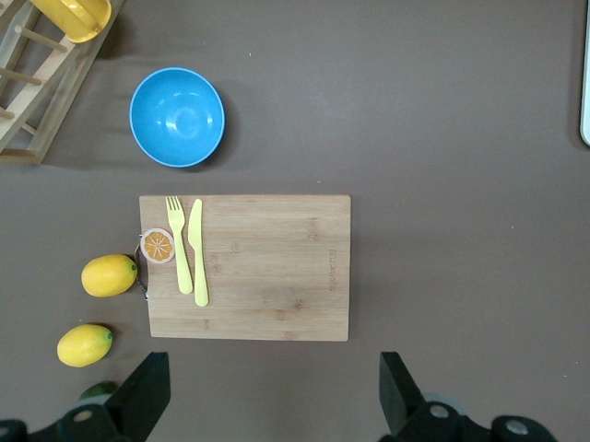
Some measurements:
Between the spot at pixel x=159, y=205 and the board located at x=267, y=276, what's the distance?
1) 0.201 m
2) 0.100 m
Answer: 1)
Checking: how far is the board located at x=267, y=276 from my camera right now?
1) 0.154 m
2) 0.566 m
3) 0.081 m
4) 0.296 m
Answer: 2)
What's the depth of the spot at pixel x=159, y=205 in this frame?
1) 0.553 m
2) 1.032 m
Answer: 1)
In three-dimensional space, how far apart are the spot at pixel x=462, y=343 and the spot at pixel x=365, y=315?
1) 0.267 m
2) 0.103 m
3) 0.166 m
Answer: 3)
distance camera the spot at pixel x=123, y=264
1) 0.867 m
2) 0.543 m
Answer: 2)
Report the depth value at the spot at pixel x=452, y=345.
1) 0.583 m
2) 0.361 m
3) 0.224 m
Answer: 1)
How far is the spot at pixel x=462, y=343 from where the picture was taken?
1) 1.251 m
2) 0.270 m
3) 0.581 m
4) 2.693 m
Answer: 3)
